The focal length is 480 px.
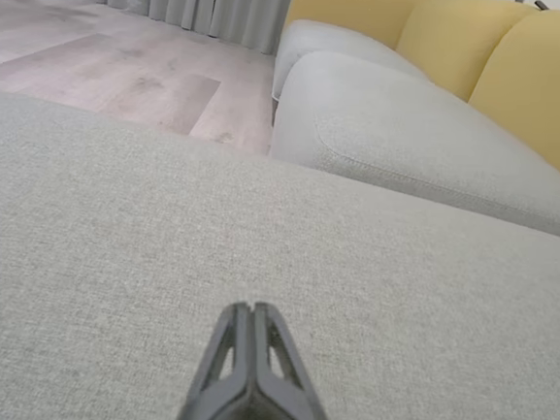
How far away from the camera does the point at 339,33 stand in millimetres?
2331

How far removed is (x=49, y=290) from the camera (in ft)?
0.673

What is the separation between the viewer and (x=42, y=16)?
256.9 centimetres

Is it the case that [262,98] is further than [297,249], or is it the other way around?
[262,98]

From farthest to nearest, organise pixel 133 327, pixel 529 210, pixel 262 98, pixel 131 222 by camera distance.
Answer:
pixel 262 98 → pixel 529 210 → pixel 131 222 → pixel 133 327

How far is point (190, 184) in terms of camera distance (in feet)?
1.116

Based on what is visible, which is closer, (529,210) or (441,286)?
(441,286)

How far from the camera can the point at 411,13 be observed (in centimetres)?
271.9

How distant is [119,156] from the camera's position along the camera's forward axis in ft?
1.168

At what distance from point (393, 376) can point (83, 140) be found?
28.8 cm

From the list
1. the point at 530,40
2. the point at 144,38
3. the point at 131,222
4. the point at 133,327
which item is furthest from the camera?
the point at 144,38

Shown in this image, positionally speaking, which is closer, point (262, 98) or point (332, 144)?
point (332, 144)

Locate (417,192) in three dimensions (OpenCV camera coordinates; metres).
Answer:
(0.198, -0.023, 0.710)

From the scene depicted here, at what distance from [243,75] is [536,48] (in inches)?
63.76

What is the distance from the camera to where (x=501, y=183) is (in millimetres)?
749

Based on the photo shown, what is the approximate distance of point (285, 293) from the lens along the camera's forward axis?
251 millimetres

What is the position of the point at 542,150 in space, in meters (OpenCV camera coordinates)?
(0.610, -0.135, 1.169)

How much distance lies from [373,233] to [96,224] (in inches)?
7.58

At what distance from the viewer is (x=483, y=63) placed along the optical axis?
1.701 m

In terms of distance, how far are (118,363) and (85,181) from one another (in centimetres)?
15.6

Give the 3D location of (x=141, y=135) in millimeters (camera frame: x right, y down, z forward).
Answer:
(-121, -65, 420)

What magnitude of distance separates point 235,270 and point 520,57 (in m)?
1.458

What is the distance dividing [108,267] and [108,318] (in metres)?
0.037
